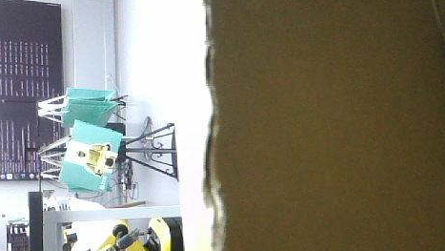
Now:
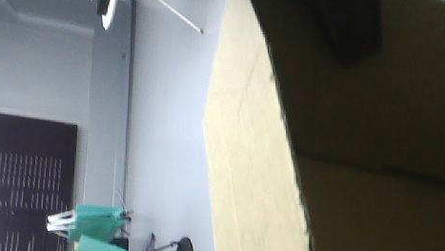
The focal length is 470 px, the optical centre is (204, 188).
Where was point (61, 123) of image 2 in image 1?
[43, 3]
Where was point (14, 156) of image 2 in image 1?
out of view
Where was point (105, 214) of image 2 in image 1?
[97, 98]
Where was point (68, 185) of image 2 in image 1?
[57, 70]
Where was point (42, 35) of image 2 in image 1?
out of view
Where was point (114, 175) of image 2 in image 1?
[104, 57]
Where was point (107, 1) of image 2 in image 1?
out of view
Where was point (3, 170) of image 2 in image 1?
out of view
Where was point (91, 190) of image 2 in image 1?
[81, 74]
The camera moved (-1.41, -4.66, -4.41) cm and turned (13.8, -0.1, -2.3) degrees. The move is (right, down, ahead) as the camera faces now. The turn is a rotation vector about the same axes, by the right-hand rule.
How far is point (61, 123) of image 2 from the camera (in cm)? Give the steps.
Match in image 1: (43, 3)
Lens distortion: small
With the camera's turn undone = (43, 3) rotated by (-13.8, 0.1, 2.3) degrees = (59, 119)
Parallax in y = 119 - 123 = -4 px, too small to triangulate
Depth by eye: about 559.0 cm
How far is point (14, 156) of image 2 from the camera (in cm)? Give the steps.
Match in image 1: out of view, so can't triangulate
Depth by eye: about 533.6 cm
